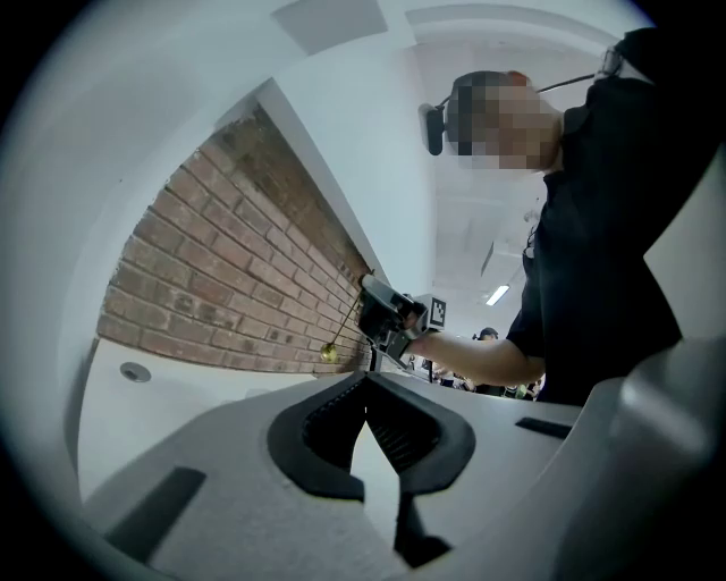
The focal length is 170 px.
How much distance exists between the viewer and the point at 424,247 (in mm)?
2006

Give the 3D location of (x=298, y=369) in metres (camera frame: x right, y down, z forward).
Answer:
(-0.293, 0.369, 0.707)

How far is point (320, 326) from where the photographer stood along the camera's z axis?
2.603 ft

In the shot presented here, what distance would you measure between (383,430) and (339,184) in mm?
587

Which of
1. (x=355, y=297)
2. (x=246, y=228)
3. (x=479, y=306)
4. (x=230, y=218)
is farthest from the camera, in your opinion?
(x=479, y=306)

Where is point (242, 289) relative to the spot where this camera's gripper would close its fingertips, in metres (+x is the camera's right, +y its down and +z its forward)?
(-0.359, -0.048, 0.325)

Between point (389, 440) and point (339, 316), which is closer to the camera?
point (389, 440)

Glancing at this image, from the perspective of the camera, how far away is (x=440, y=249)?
3202mm

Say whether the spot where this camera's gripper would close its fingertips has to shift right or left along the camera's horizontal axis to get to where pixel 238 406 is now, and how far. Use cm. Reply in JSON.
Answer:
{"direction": "left", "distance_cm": 6.3}

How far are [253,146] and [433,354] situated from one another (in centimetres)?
68.1

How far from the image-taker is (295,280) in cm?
60.9

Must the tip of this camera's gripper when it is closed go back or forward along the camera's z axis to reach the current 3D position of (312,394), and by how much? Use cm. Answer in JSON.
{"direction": "back", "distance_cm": 3.3}

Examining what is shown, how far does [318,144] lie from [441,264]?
12.341 feet

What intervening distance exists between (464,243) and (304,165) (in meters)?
3.13

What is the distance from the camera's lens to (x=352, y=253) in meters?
0.90

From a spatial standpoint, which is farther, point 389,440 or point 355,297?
point 355,297

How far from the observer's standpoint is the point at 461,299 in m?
4.56

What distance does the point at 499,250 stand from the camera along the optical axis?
235.8 centimetres

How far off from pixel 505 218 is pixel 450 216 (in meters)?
0.84

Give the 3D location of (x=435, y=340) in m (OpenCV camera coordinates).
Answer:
(0.133, 0.099, 0.298)

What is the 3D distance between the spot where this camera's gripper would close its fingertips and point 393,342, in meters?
0.21

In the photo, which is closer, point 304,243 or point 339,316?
point 304,243

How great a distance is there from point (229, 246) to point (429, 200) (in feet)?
6.61

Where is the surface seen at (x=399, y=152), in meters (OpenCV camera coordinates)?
(0.212, -0.791, 0.832)

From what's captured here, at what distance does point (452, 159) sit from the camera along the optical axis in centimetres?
166.9

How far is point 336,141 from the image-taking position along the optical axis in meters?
0.42

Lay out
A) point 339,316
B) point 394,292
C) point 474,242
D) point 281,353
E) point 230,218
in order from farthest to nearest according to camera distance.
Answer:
1. point 474,242
2. point 339,316
3. point 281,353
4. point 230,218
5. point 394,292
